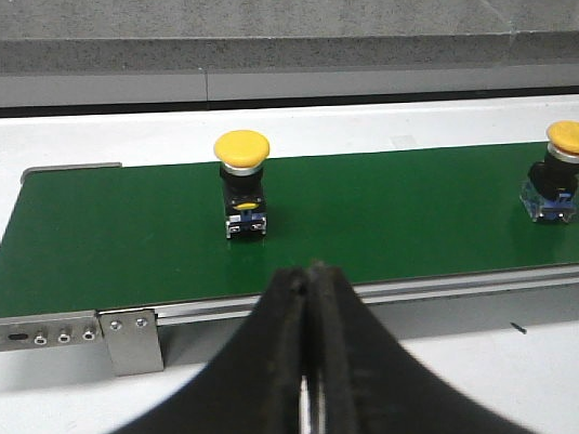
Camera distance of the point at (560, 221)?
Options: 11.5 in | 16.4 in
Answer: 16.4 in
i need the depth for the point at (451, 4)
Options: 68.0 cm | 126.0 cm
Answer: 68.0 cm
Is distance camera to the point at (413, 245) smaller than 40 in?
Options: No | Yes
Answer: Yes
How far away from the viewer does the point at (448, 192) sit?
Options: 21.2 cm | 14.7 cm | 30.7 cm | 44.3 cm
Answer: 44.3 cm
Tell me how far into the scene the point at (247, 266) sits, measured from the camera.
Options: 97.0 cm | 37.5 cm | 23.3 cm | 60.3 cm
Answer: 37.5 cm
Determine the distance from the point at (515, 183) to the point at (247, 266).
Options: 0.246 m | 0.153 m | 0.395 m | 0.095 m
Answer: 0.246 m
